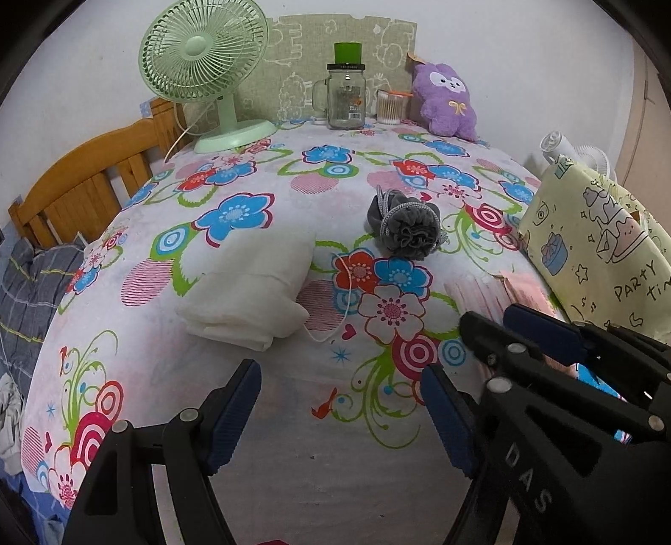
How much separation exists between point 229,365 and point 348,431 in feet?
0.243

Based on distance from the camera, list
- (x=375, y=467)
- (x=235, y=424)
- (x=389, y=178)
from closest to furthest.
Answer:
(x=235, y=424), (x=375, y=467), (x=389, y=178)

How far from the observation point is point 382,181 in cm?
28.3

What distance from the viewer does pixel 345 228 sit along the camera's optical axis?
217mm

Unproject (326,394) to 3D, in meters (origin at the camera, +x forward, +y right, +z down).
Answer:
(0.121, -0.005, 0.061)

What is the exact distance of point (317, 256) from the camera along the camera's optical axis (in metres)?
0.193

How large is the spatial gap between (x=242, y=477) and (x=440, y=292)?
6.39 inches

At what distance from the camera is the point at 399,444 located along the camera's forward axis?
101 mm

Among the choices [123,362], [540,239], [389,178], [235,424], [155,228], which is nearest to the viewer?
[235,424]

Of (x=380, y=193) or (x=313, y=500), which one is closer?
(x=313, y=500)

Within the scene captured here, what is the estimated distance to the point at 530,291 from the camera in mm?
151

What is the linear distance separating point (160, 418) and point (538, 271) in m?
0.304

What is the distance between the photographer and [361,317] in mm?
154

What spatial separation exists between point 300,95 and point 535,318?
634mm

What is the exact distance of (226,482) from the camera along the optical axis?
0.280ft

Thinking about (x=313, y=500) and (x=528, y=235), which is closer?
(x=313, y=500)

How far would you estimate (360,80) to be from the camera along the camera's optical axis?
15.62 inches

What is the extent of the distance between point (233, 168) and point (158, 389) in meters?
0.309

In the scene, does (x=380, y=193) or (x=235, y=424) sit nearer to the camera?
(x=235, y=424)

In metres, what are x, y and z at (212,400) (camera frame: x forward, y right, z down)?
(0.071, -0.040, 0.041)

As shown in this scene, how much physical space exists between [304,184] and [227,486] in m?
0.279

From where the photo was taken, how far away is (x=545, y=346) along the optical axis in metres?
0.095

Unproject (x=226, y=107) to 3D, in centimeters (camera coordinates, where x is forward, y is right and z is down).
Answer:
(40.7, -21.4, -32.9)
